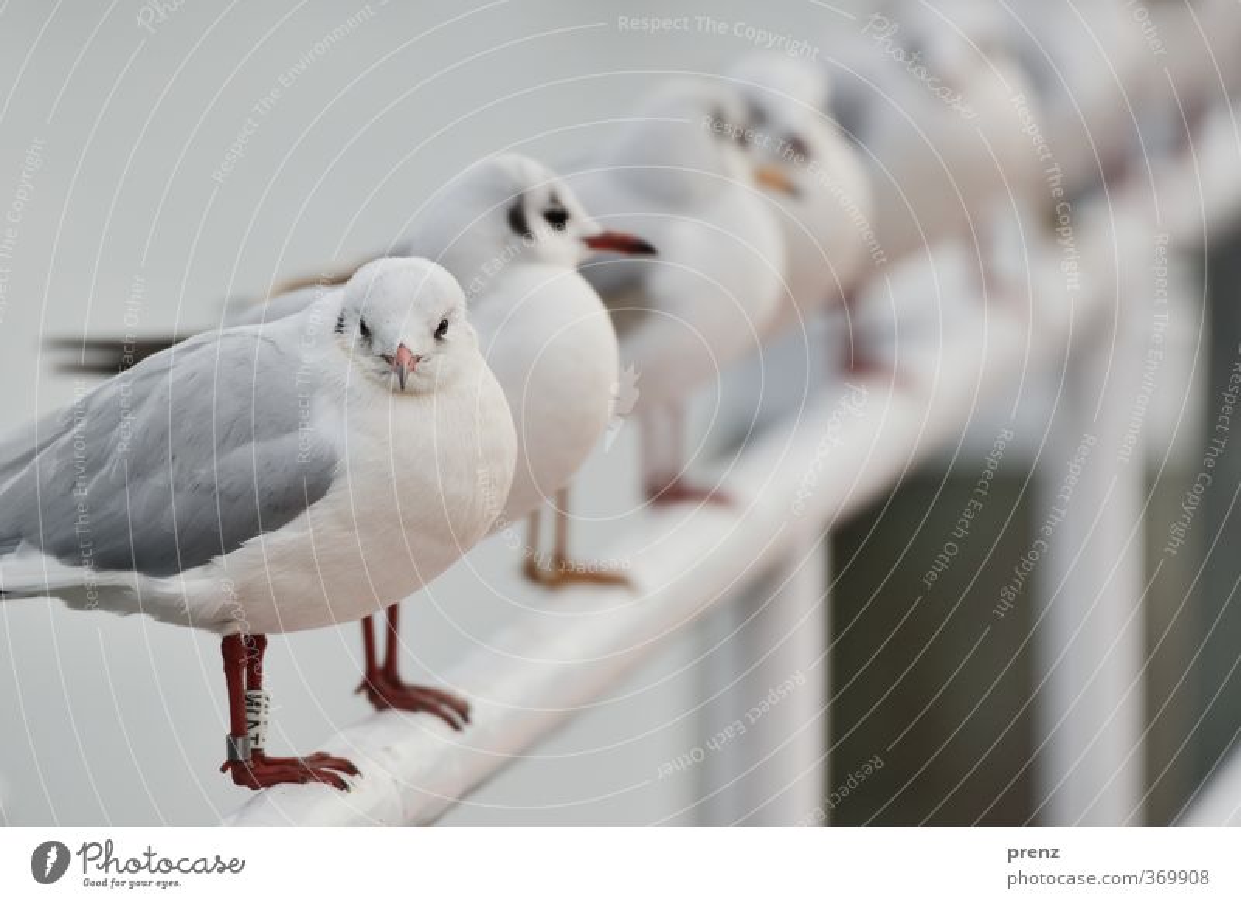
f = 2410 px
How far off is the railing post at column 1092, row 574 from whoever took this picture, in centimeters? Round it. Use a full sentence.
The z-distance from the camera to the railing post at column 1092, row 574 is 166 centimeters.
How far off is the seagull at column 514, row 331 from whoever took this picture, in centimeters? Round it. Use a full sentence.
The z-distance from the camera to the seagull at column 514, row 331 is 122 centimeters.
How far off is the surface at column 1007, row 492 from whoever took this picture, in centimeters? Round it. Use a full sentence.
The z-distance from the camera to the surface at column 1007, row 492 is 164 centimeters.
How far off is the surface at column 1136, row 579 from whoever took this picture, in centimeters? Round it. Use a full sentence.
The z-distance from the camera to the surface at column 1136, row 579 is 167 centimeters.
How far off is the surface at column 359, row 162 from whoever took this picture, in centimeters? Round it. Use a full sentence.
The z-distance from the camera to the surface at column 359, row 162 is 136 centimeters.
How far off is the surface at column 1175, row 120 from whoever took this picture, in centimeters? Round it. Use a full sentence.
The z-distance from the camera to the surface at column 1175, row 120 is 178 centimeters.
